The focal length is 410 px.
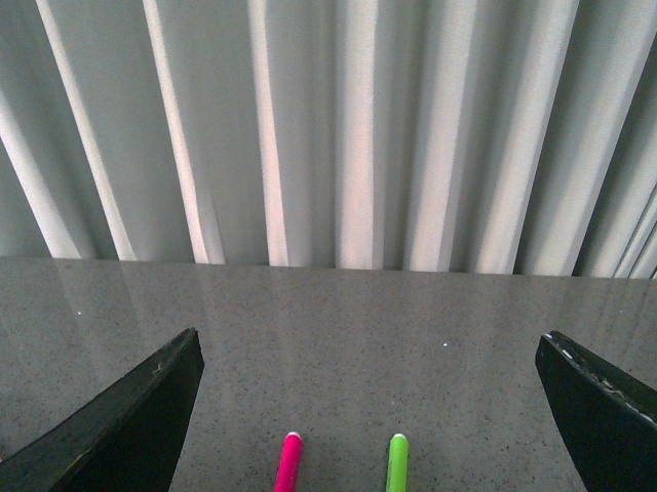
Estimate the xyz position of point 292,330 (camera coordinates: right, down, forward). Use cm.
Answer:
(-4.8, 10.3, 52.8)

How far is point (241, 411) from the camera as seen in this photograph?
41.5cm

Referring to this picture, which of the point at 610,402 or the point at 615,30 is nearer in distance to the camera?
the point at 610,402

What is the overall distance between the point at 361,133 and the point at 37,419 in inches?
19.36

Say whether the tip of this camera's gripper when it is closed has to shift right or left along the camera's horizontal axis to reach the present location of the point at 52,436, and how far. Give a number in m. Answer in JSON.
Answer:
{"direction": "left", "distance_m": 0.052}

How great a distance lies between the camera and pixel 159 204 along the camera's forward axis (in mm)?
666

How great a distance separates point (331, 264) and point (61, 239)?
17.94 inches

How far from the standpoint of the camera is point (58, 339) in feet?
1.702

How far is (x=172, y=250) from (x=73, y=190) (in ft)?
0.600

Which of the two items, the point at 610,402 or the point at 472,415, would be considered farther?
the point at 472,415

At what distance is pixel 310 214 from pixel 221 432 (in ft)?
1.162

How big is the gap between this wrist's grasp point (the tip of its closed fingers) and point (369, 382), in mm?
371

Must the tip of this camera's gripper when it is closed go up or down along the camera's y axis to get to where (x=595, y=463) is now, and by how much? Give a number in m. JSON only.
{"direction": "down", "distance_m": 0.020}

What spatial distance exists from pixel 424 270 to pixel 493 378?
0.239 m

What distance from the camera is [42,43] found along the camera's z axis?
0.544m

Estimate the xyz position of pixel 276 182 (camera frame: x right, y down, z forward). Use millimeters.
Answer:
(-75, -98, 589)

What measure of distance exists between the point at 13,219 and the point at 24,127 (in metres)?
0.219

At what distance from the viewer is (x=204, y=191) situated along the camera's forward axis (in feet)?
2.005

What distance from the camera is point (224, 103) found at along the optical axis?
1.870 ft

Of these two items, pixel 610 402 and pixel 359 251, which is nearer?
pixel 610 402

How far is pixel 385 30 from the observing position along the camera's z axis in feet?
1.581

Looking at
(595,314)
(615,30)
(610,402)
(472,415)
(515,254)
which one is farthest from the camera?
(515,254)

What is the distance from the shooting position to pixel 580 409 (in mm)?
83

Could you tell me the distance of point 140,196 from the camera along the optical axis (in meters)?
0.641

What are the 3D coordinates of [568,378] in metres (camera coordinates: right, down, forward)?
(0.051, 0.027, 0.087)

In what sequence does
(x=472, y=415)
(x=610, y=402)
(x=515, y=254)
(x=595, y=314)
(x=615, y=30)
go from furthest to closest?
(x=515, y=254), (x=595, y=314), (x=615, y=30), (x=472, y=415), (x=610, y=402)

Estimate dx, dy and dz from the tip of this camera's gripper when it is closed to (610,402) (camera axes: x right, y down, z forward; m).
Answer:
(0.044, 0.006, -0.025)
